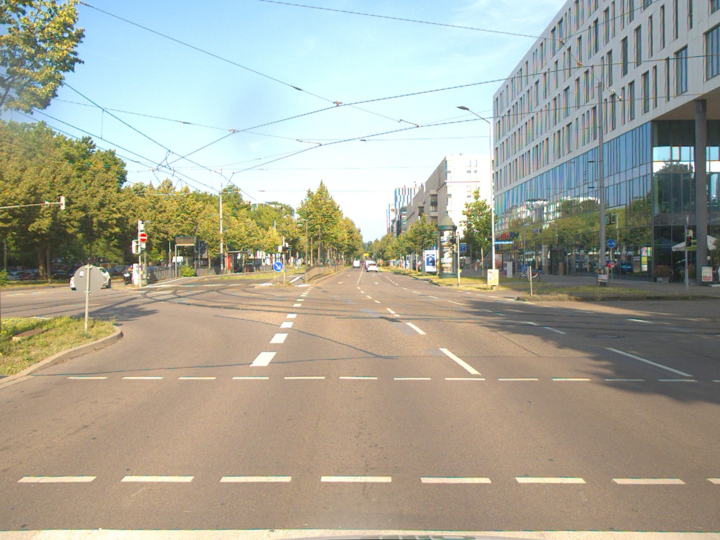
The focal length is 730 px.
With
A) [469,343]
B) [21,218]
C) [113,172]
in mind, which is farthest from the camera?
[113,172]

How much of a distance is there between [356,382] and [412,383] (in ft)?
2.35

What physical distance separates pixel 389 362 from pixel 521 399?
3251mm

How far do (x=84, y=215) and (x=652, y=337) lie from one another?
62.3 meters

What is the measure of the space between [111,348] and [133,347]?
366 mm

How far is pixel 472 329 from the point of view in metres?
15.9

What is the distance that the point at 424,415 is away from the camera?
7.28m

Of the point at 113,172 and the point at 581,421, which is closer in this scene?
the point at 581,421

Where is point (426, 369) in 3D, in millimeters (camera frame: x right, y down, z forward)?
(937, 1338, 10249)

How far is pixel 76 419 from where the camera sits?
7146mm

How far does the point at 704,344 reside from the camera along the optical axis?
13155mm

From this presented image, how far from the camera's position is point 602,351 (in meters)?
12.1

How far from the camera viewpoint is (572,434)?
653cm

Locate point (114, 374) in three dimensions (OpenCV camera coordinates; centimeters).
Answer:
(-333, 135, 995)

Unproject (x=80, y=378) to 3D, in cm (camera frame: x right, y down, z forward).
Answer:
(-364, 134, 958)

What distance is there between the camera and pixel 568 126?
7089cm

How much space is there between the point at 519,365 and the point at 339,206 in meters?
67.1

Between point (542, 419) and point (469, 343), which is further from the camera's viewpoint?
point (469, 343)

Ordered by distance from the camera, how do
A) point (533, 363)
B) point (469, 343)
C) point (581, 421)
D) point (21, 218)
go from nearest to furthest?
point (581, 421) → point (533, 363) → point (469, 343) → point (21, 218)

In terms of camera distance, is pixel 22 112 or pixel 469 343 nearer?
pixel 22 112

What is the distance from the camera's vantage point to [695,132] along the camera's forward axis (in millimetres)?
43498

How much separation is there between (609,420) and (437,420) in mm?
1711

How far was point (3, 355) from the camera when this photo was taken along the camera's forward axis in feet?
37.0
